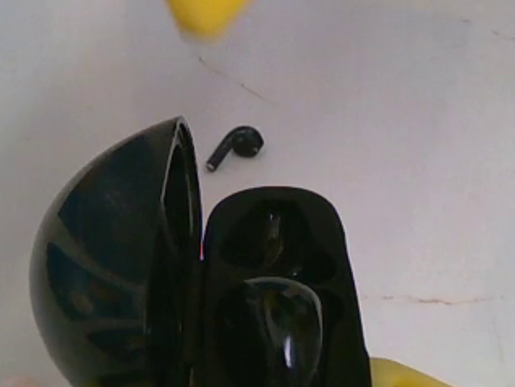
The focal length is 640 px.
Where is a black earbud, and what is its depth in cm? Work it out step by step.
Pixel: (242, 140)
Edge pixels: (212, 153), (261, 136)
Size in pixels = sqrt((261 - 212)**2 + (153 - 136)**2) = 52 px
Real size ~ 2.6 cm
Distance from the camera = focal length * real size / size in pixels = 640 * 2.6 / 52 = 32.0 cm
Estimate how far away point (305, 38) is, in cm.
41.3
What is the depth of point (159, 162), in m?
0.075
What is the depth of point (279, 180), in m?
0.311
